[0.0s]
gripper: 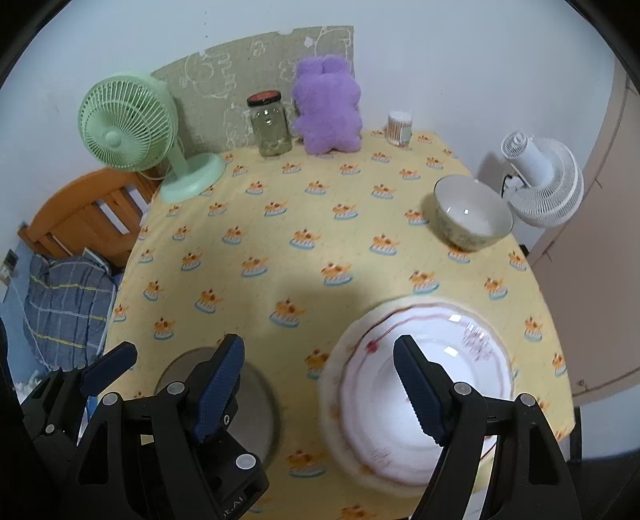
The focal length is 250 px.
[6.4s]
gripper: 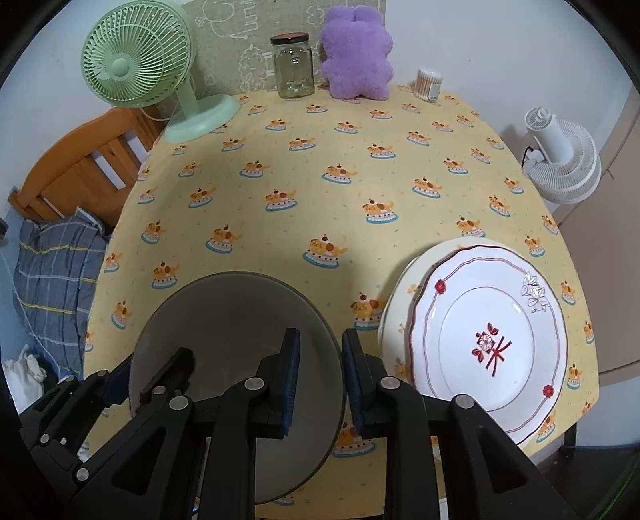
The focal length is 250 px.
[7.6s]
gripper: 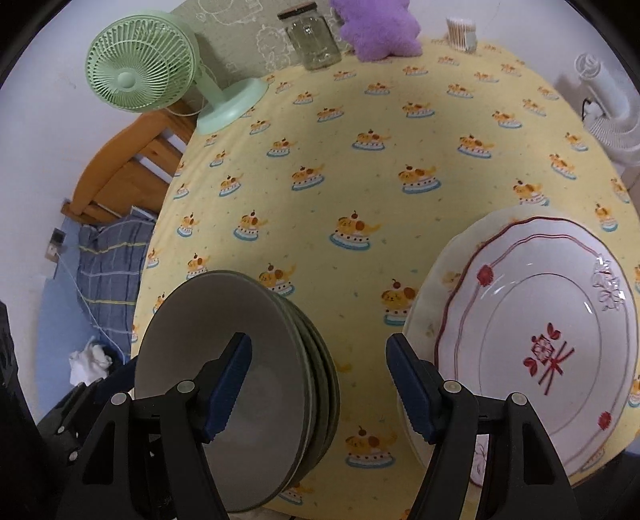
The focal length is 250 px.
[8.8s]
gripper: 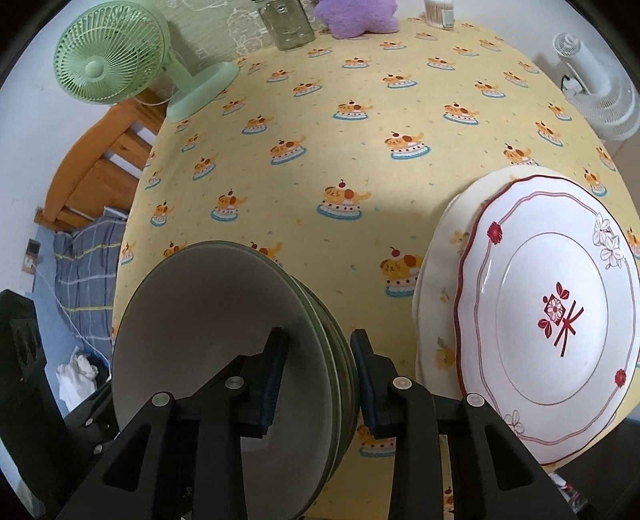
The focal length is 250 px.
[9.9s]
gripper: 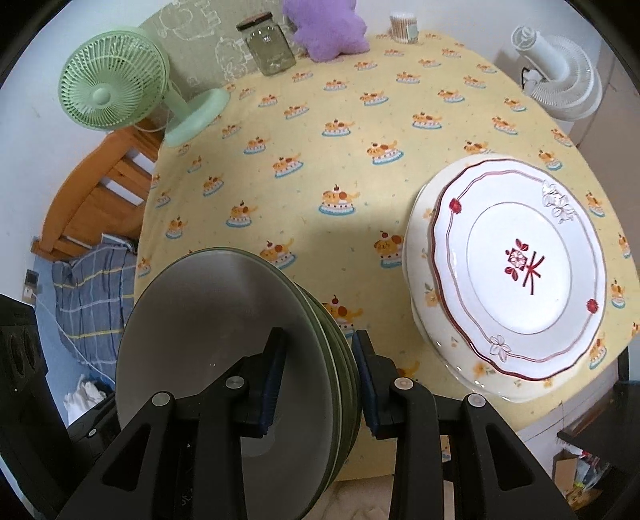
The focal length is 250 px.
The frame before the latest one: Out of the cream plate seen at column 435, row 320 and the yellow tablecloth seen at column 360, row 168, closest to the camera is the cream plate.
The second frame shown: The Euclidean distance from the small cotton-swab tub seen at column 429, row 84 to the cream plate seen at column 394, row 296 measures four hundred seventy-six millimetres.
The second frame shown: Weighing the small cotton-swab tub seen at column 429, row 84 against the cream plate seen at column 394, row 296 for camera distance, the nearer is the cream plate.
